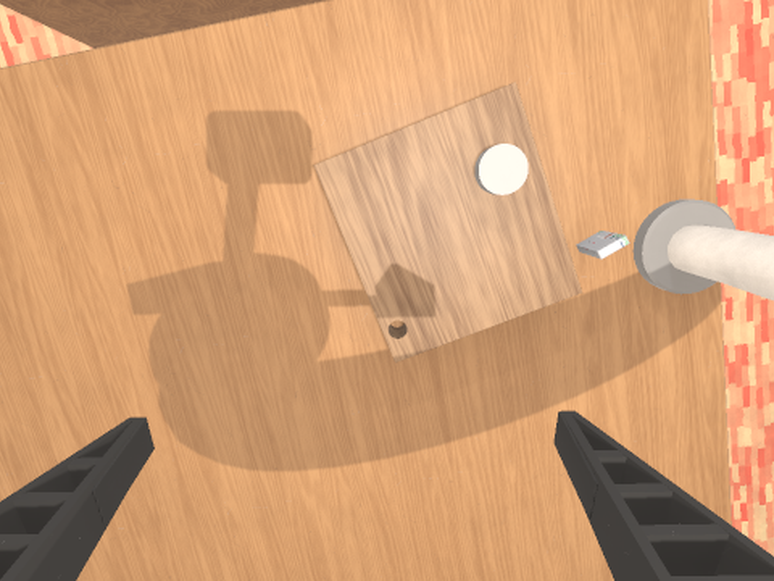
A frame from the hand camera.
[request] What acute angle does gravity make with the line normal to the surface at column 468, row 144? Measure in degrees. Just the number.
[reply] 0
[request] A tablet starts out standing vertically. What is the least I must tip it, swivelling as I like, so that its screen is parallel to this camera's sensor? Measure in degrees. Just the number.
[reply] 78
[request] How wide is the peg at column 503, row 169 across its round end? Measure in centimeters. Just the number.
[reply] 4.2
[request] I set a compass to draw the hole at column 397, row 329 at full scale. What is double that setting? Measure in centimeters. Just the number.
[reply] 1.8
